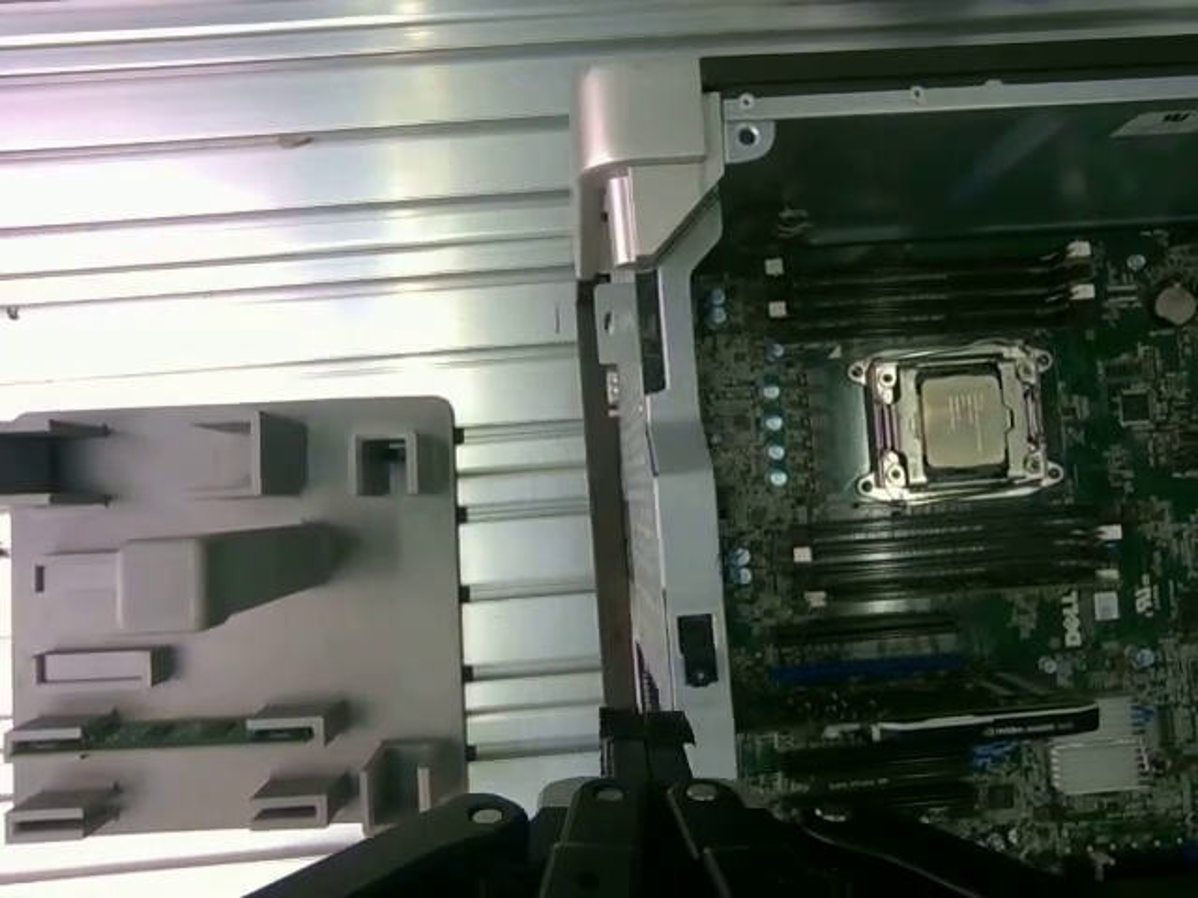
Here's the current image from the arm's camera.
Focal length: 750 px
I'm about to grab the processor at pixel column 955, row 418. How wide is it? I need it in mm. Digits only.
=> 42
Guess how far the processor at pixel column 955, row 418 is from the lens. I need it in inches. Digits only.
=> 13.9
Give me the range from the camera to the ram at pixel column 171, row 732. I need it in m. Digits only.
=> 0.346
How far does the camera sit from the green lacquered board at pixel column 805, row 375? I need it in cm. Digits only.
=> 35.8
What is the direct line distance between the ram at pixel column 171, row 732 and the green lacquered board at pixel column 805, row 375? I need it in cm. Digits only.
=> 34.6
